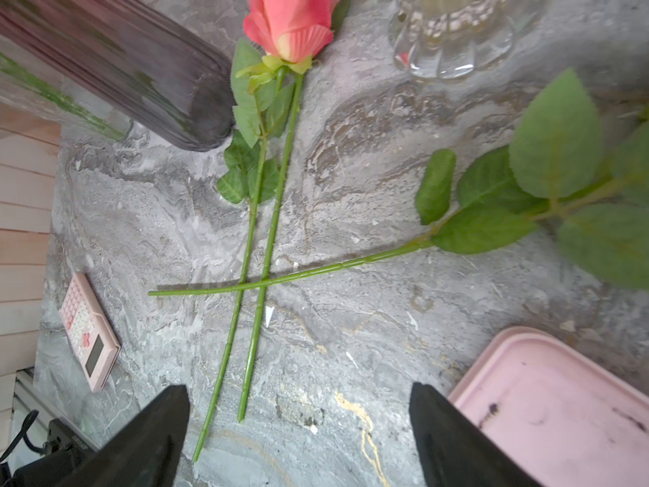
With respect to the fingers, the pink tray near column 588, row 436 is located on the right.
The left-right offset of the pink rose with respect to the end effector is 12 mm left.
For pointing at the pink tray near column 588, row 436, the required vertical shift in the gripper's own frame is down.
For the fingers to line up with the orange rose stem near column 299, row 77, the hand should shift 4 mm left.
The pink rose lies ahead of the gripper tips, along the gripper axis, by 186 mm.
